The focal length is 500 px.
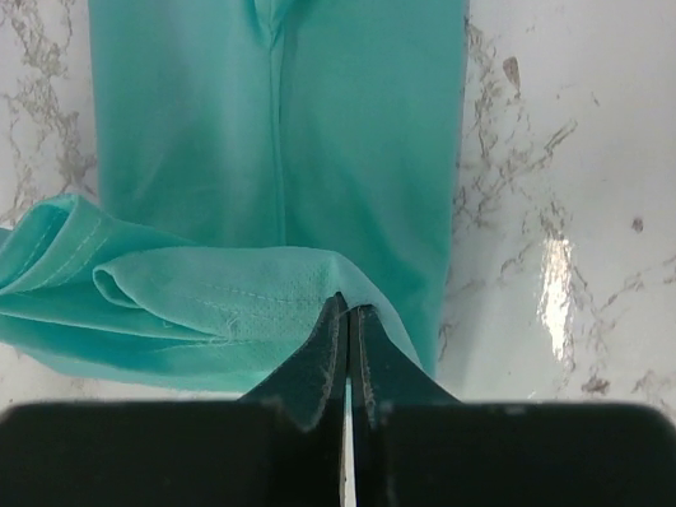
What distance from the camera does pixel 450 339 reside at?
26.4 cm

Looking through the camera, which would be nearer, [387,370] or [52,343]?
[387,370]

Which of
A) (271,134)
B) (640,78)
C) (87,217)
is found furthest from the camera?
(271,134)

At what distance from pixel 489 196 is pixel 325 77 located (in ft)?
0.34

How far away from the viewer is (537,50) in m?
0.23

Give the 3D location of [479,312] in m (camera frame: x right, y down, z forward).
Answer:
(0.074, 0.031, 0.258)

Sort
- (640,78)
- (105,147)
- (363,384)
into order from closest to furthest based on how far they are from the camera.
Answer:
(363,384) → (640,78) → (105,147)

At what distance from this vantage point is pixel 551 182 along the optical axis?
23.7 cm

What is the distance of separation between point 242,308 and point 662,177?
199 millimetres

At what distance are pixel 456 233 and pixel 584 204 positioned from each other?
0.06m

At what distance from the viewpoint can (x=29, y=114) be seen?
0.32 m

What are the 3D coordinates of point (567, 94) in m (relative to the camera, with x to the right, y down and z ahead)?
(0.109, -0.075, 0.229)

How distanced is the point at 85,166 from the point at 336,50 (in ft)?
0.57

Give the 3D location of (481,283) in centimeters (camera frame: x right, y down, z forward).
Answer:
(7.4, 1.5, 25.5)

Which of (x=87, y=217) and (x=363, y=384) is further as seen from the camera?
(x=87, y=217)

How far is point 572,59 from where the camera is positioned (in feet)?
0.74

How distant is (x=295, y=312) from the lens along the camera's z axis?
6.26 inches

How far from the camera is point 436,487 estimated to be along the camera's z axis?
1.21 inches

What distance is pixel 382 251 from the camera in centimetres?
25.7

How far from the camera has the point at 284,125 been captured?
0.26 metres

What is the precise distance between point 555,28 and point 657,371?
0.17 metres

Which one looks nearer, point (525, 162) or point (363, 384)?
point (363, 384)

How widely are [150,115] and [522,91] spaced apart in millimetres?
203
